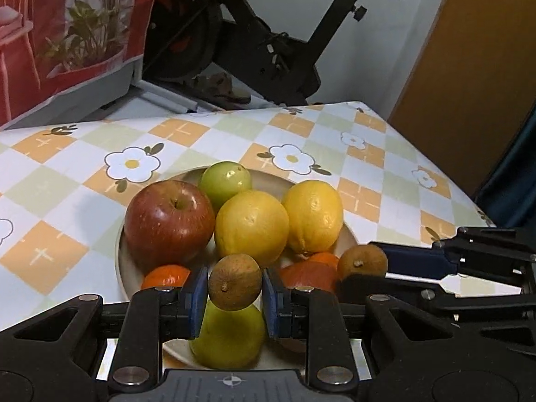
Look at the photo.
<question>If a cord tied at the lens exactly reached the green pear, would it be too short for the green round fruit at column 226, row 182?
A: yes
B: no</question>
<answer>A</answer>
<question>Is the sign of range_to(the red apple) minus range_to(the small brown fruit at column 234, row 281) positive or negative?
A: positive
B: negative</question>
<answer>A</answer>
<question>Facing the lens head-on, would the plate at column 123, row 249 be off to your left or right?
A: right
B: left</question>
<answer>A</answer>
